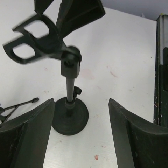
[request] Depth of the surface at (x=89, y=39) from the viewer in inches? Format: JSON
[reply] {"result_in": 21.6}
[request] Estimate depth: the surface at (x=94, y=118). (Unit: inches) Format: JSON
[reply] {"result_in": 16.4}
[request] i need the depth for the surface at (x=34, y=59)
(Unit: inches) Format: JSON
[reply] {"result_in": 5.7}
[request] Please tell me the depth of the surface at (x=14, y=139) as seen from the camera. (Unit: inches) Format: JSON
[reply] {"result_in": 2.7}
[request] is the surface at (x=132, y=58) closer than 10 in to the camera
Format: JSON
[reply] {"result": false}
